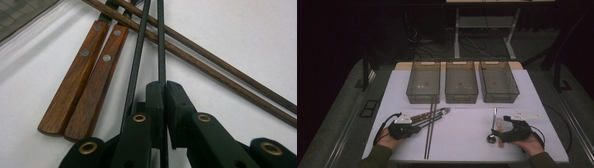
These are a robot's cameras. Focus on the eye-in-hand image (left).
Would you say the point at (220, 46) or the thin black chopstick at (160, 45) is farther from the camera? It's the point at (220, 46).
Distance, the point at (5, 73) to the thin black chopstick at (160, 45)? (Unit: centimetres) roughly 12.5 centimeters
Let me know whether the point at (273, 11) is farther from the camera than 42 centimeters. No
Distance of the point at (210, 105) from the lens? (Unit: centimetres) 11.7 centimeters.
which one closer to camera, the point at (5, 73) or the point at (113, 147)? The point at (113, 147) is closer.
Estimate how far the point at (22, 20) lies from the point at (273, 11) in the physical scene. (Unit: centimetres) Approximately 25.3 centimeters.
